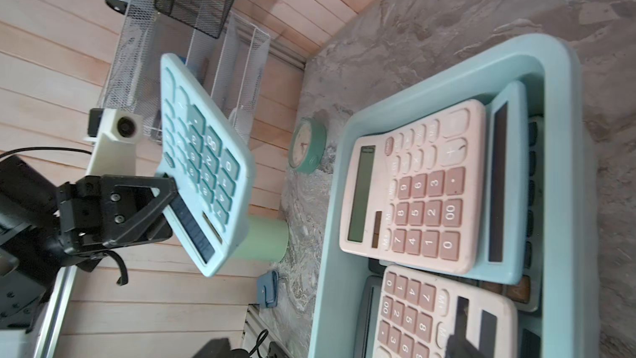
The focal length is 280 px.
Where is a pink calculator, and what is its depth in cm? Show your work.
Position in the image: (416, 169)
Opposite edges: (404, 264), (423, 118)
Size in pixels = sqrt((423 - 404)**2 + (264 - 118)**2) = 147 px
Real size ~ 12.0 cm
Distance = focal length * real size / size in pixels = 280 * 12.0 / 147 = 22.9 cm
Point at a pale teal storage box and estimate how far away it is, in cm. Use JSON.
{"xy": [534, 59], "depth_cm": 16.2}
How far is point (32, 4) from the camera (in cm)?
58.7
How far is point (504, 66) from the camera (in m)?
0.183
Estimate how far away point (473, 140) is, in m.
0.200
